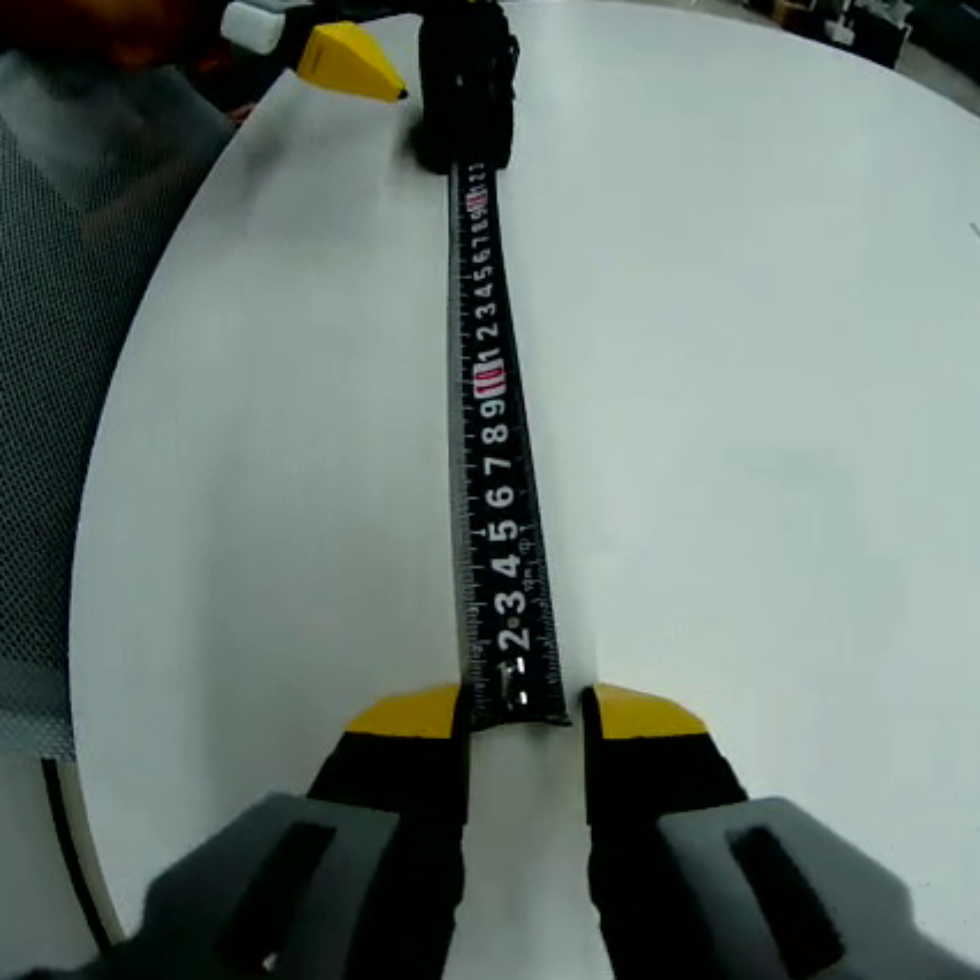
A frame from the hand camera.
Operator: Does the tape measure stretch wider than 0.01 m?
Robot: yes
